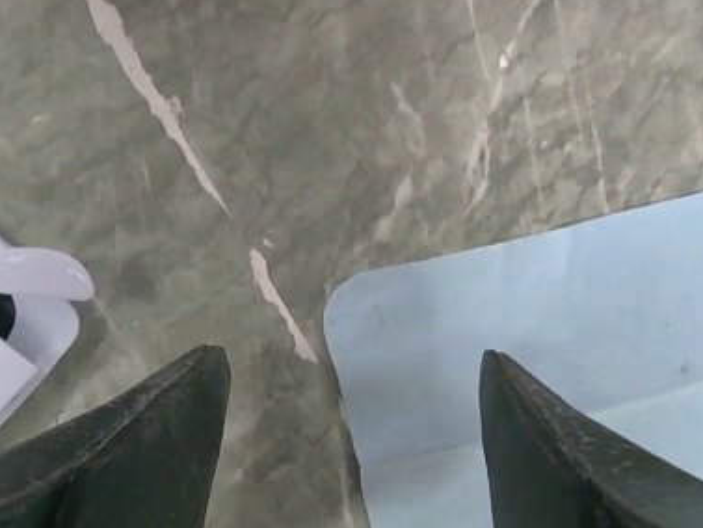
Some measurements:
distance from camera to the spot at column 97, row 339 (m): 0.168
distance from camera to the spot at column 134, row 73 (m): 0.175
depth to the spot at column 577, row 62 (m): 0.199
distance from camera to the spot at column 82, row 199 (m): 0.170
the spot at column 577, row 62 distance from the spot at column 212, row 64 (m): 0.098
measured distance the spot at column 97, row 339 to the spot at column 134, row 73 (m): 0.063
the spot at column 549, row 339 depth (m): 0.189
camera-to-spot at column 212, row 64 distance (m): 0.179
